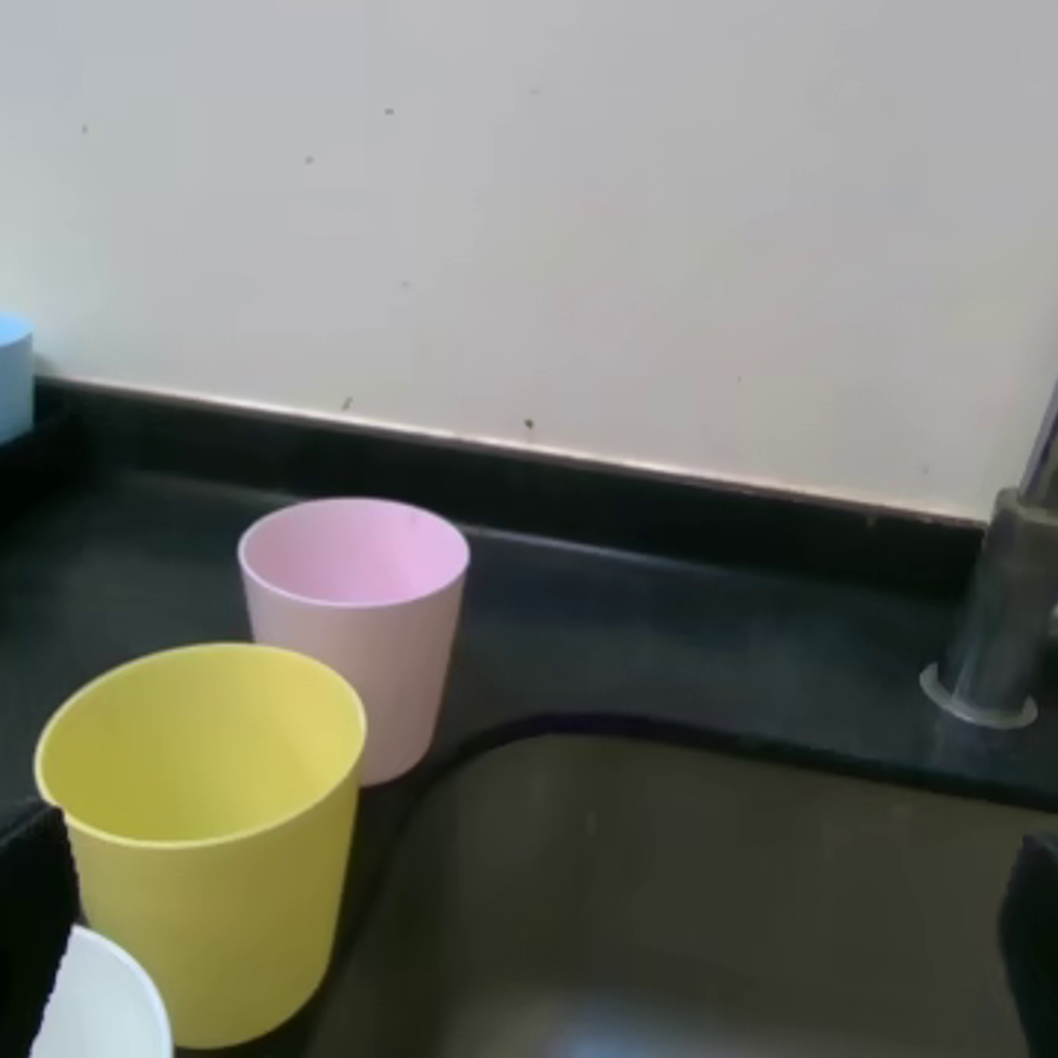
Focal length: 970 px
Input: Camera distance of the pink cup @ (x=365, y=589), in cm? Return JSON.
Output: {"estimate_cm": 35.5}
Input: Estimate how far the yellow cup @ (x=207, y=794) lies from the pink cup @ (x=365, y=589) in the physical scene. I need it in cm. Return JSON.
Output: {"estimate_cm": 10.6}
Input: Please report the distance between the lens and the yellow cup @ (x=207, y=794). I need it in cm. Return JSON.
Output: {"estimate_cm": 26.6}
